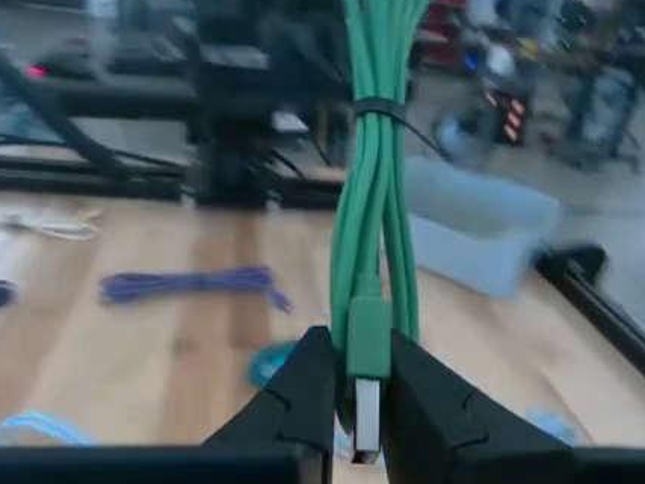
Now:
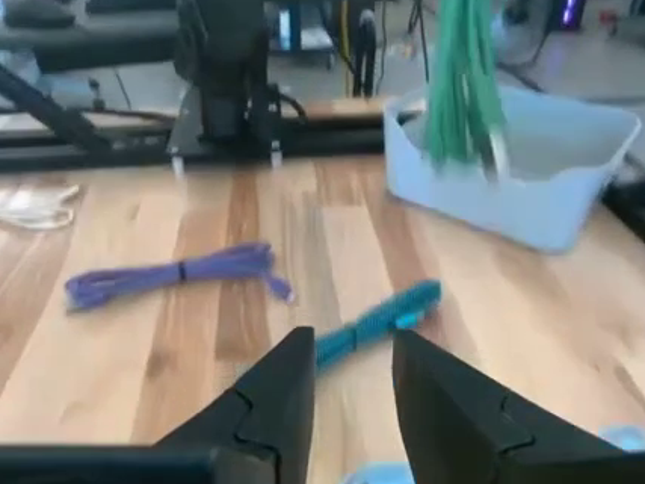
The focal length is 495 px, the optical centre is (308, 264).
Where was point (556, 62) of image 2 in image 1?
[503, 169]
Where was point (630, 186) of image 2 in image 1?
[555, 256]
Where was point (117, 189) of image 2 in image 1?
[135, 216]
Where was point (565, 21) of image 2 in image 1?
[510, 136]
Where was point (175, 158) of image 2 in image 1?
[187, 196]
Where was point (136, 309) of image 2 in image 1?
[161, 305]
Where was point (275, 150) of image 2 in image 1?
[275, 199]
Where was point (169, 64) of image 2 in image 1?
[182, 122]
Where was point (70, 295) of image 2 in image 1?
[104, 290]
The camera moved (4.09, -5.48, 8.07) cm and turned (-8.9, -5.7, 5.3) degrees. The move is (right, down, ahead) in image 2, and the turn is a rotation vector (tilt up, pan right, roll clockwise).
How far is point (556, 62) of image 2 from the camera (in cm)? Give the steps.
In image 1: (503, 169)
Lens distortion: small
With the camera's turn undone = (503, 169) rotated by (8.9, 5.7, -5.3) degrees = (559, 57)
Disparity in y = 57 - 62 = -5 px, too small to triangulate
Depth ≈ 375.7 cm
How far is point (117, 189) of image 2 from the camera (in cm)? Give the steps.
In image 1: (135, 216)
Lens distortion: small
With the camera's turn undone = (135, 216) rotated by (8.9, 5.7, -5.3) degrees = (178, 153)
Disparity in x = 178 - 117 = 61 px
Pixels from centre = 178 - 308 = -130 px
Depth = (focal length × move right - pixels from centre × move ahead) / disparity = (495 × 4.09 - (-130) × 8.07) / 61 = (2024.55 - (-1049.1)) / 61 = 3073.65 / 61 = 50.4 cm
